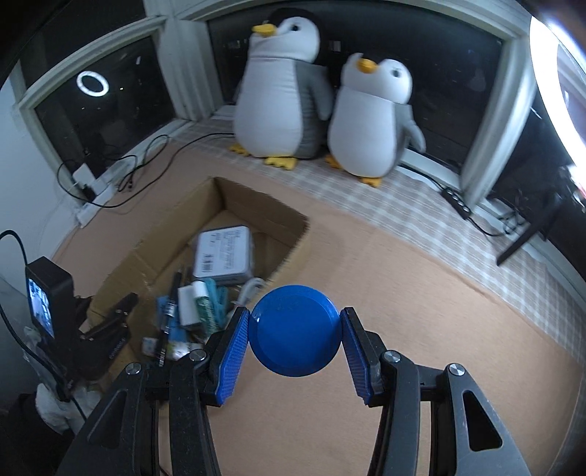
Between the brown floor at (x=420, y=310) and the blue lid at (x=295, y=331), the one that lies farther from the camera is the brown floor.
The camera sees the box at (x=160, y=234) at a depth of 26 centimeters.
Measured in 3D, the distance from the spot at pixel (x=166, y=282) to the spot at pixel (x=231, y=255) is 11 centimeters.
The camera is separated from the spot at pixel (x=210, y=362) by 7 centimeters.
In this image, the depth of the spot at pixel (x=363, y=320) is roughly 24 centimeters.
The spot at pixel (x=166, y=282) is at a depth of 27 centimeters.
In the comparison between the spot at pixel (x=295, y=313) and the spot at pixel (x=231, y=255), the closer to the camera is the spot at pixel (x=295, y=313).
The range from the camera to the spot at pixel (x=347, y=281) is 26 centimeters.
